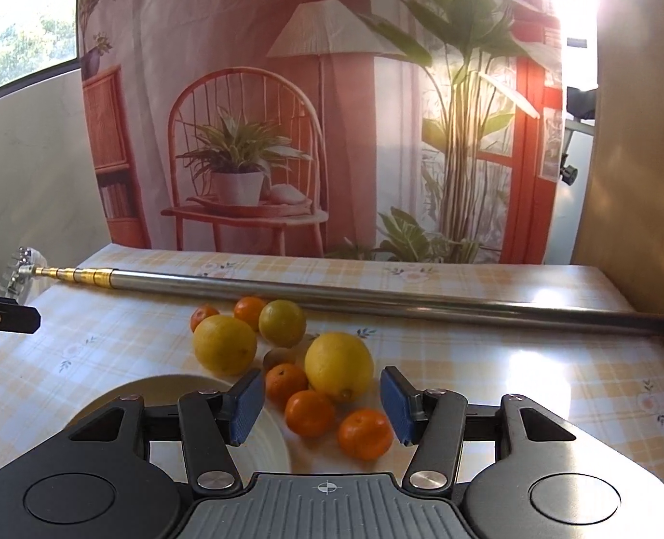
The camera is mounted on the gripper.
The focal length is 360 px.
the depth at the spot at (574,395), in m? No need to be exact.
0.26m

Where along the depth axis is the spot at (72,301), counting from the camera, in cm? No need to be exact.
44cm

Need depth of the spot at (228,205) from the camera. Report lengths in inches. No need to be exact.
34in

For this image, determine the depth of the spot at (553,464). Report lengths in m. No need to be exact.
0.05m

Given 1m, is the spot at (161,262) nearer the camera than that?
yes

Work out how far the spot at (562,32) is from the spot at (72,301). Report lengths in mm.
982mm

